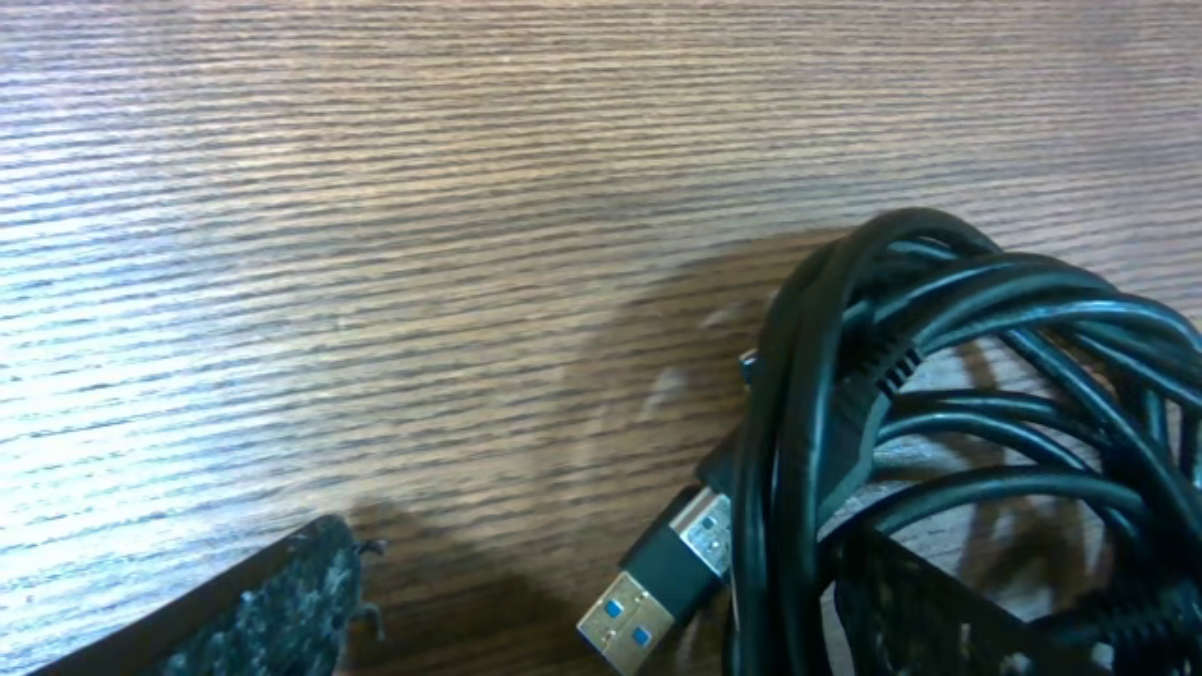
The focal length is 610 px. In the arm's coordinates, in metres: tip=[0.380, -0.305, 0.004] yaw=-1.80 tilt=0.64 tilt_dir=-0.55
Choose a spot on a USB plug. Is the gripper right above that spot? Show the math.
USB plug: at (656, 586)
Going straight down, the gripper lands at: (578, 539)
Error right in the picture ~ 0.012 m
Error up in the picture ~ -0.006 m
Picture right, in the arm's axes = (cos(yaw), sin(yaw)) = (cos(-1.80), sin(-1.80)) = (-0.227, -0.974)
Picture up, in the arm's axes = (-sin(yaw), cos(yaw)) = (0.974, -0.227)
Move = error right * picture right + error up * picture up = 0.012 * (-0.227, -0.974) + (-0.006) * (0.974, -0.227) = (-0.009, -0.010) m
Goal = tip + move = (0.380, -0.305) + (-0.009, -0.010) = (0.371, -0.315) m
Distance to move = sqrt((-0.009)**2 + (-0.010)**2) = 0.013 m
Lined up (within 0.02 m)? 0.013 < 0.02, so yes
